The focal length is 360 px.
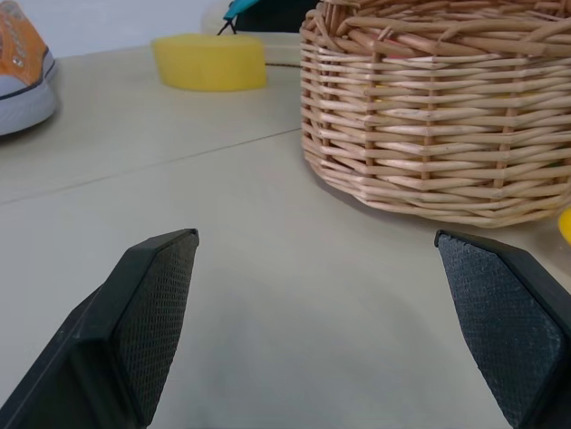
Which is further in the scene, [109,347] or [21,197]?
[21,197]

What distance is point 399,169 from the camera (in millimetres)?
191

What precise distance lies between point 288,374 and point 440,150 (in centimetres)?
12.4

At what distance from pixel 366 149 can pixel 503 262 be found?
131 mm

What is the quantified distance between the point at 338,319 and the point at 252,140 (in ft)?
0.631

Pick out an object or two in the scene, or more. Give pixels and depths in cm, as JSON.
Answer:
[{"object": "basket", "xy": [440, 106], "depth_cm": 16.8}]

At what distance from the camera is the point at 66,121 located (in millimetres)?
355

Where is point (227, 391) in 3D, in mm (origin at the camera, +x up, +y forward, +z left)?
(-63, 127, 20)

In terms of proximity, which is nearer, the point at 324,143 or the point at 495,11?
the point at 324,143

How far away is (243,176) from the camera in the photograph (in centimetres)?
26.0

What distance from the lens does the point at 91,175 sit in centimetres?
26.7

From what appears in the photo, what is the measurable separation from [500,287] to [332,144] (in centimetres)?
16.0

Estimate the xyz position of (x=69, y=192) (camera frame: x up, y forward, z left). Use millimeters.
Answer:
(15, 249, 151)

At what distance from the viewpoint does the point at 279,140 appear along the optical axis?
0.995 feet

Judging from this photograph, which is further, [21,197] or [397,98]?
[21,197]

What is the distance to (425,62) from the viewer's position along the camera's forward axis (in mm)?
158

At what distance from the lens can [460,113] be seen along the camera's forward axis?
6.49 inches

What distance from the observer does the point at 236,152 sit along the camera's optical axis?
28.9cm
